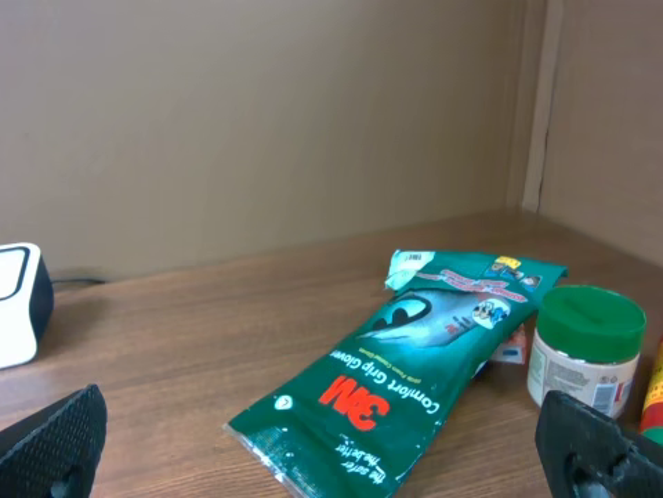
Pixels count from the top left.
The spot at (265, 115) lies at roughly 57.5 centimeters from the camera.
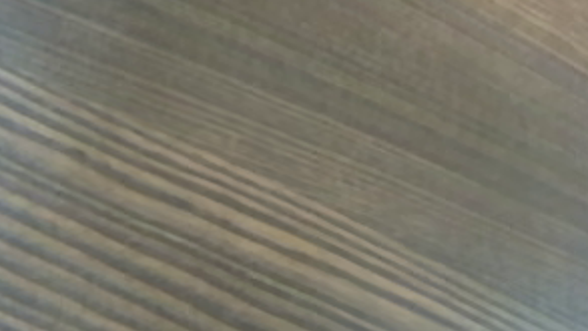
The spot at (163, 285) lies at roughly 21.9 centimeters from the camera.
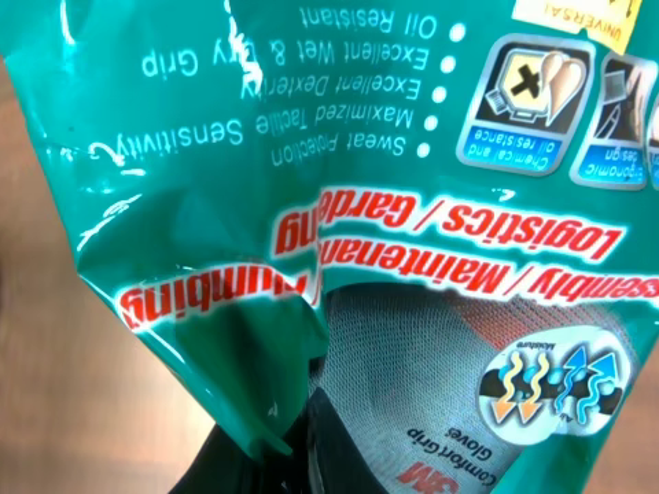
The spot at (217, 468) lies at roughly 6.0 centimeters from the camera.
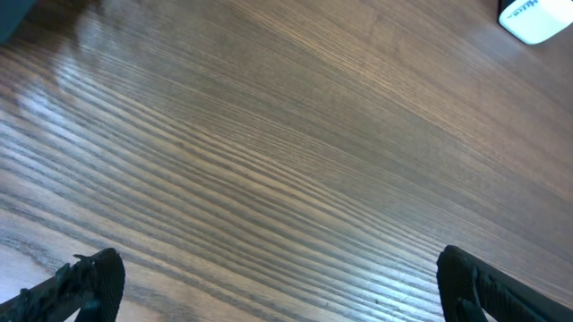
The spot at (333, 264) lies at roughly 24.1 centimeters from the camera.
